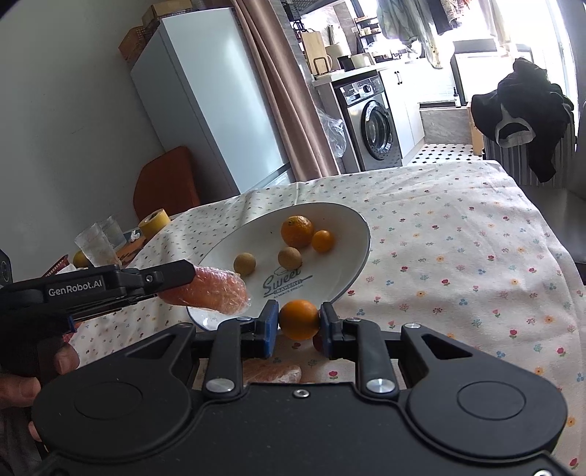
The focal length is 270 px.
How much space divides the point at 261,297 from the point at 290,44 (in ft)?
4.187

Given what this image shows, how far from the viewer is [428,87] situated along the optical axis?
2138 mm

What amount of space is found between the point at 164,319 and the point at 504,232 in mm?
409

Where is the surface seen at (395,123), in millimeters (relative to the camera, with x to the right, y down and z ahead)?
(742, -929, 1919)

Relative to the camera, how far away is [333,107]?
1.470 metres

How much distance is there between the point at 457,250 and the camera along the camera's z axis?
0.236 meters

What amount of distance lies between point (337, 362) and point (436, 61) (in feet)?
6.646

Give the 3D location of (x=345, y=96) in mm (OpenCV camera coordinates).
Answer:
(273, -885, 1480)

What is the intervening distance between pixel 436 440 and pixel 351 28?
9.860ft

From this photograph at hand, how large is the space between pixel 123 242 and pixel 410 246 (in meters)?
0.765

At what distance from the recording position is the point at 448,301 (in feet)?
0.645

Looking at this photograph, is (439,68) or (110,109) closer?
(110,109)

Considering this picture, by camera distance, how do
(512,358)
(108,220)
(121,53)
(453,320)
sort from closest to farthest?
(512,358), (453,320), (108,220), (121,53)

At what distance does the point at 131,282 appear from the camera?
0.443 ft

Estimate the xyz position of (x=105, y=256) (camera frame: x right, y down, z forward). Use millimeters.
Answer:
(-442, 34, 504)

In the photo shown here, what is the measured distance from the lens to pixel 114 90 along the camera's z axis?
101.4 cm

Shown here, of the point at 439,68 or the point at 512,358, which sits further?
the point at 439,68

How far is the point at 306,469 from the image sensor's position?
1.33 inches

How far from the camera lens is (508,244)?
0.696ft

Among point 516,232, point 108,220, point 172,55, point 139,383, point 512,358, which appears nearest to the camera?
point 139,383

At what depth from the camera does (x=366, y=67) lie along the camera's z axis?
1.556m

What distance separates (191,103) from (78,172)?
0.694 meters

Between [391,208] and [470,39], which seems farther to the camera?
[470,39]
